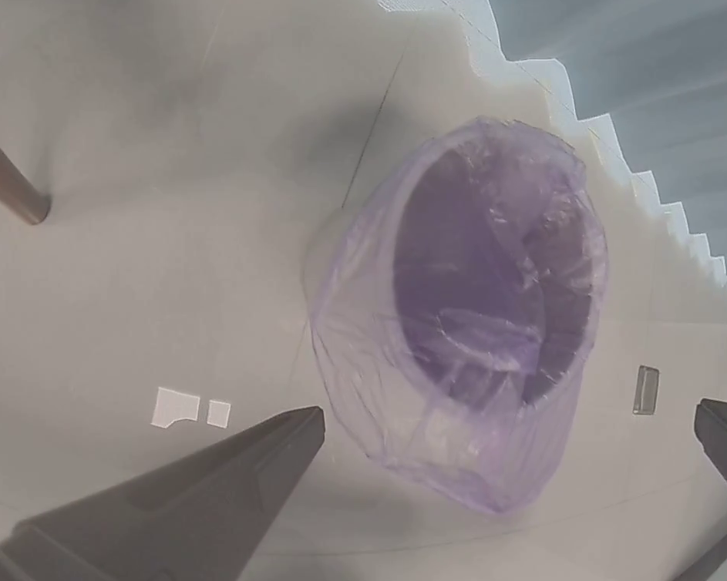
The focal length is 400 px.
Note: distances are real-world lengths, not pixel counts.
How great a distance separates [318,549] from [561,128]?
2.506 feet

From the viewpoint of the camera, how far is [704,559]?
97.6 cm

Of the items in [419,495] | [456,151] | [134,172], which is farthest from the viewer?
[419,495]

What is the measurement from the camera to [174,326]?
40.3 cm

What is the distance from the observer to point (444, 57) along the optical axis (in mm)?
528

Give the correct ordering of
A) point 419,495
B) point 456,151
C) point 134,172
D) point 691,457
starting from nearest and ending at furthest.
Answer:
point 456,151, point 134,172, point 419,495, point 691,457

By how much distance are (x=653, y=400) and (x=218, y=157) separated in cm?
101.8

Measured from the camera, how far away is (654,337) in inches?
31.83

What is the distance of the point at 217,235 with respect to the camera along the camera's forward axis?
0.422 metres

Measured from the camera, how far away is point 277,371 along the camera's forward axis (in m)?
0.446

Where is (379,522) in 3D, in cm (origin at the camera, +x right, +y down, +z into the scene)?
(0.5, 28.8, 48.6)

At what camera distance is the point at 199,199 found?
413 mm

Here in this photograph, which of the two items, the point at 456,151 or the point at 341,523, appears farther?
the point at 341,523

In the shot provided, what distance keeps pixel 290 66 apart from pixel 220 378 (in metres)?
0.351

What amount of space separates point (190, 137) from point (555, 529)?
824mm

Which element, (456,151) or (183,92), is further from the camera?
(183,92)

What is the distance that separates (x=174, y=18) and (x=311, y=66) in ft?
0.558

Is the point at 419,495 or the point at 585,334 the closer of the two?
the point at 585,334

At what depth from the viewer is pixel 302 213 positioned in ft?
1.508

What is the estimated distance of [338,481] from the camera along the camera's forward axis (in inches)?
18.35

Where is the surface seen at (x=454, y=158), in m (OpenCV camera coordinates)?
(0.059, -0.090, 0.259)

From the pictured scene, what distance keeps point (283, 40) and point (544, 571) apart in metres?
0.934

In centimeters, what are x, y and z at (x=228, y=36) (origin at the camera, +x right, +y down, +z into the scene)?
(-17.2, -27.6, 41.1)
